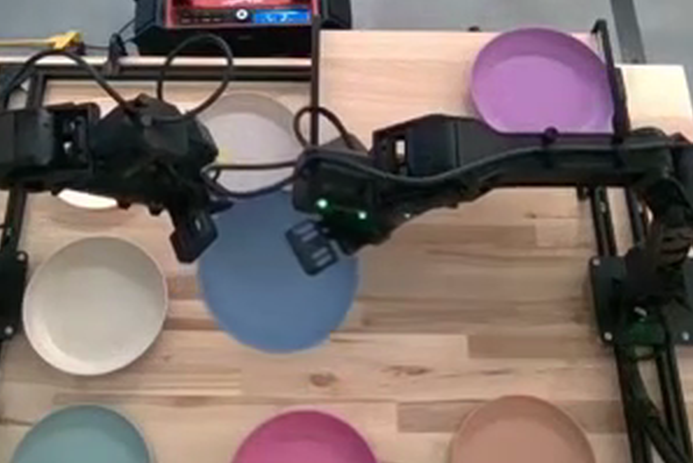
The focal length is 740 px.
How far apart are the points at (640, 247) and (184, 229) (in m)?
0.55
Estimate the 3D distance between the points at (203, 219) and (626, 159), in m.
0.41
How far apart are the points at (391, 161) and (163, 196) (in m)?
0.26
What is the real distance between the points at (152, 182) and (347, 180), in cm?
21.9
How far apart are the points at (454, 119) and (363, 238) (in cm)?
18.9
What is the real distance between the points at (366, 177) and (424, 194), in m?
0.06
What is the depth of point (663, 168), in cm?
63.4
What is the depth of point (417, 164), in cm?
64.3
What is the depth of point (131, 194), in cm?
76.7
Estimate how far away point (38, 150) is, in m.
0.68
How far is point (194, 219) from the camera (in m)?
0.77
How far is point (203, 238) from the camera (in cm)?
76.3
